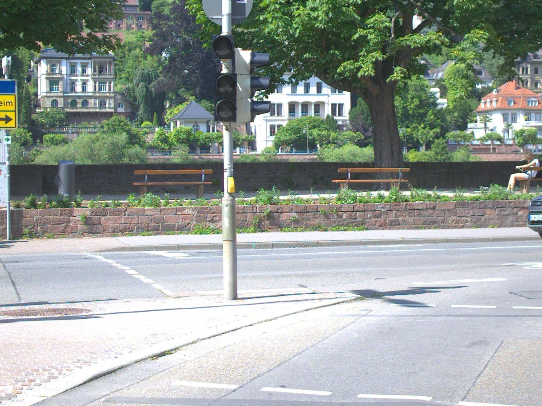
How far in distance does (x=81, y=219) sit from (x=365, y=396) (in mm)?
18503

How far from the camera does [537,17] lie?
3539 cm

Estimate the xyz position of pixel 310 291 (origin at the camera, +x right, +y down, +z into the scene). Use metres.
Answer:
(0.52, 1.17, 15.52)

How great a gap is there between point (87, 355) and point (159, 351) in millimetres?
682

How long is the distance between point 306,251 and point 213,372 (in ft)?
43.9

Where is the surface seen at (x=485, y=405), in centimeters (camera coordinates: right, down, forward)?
(149, 140, 813)

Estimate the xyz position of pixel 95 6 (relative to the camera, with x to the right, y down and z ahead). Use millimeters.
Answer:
(-4337, -4829, 28525)

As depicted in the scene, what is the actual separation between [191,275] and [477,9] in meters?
17.5

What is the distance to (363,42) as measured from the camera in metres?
32.9

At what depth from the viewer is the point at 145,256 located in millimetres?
21366

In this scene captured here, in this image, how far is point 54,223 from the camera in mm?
26070

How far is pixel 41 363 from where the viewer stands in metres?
9.11

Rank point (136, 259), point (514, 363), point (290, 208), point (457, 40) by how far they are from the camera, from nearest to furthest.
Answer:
point (514, 363)
point (136, 259)
point (290, 208)
point (457, 40)

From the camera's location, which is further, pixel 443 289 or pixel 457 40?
pixel 457 40

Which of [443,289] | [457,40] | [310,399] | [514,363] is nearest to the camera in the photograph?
[310,399]

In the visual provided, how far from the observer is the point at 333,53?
3390 centimetres

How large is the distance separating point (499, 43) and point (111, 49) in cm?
1111

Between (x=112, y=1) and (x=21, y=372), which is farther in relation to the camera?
(x=112, y=1)

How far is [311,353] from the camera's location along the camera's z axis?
33.4ft

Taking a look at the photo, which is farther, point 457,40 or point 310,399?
point 457,40

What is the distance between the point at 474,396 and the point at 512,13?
27.6 metres

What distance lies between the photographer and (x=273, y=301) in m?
13.7

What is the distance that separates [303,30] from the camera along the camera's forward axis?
3281 centimetres
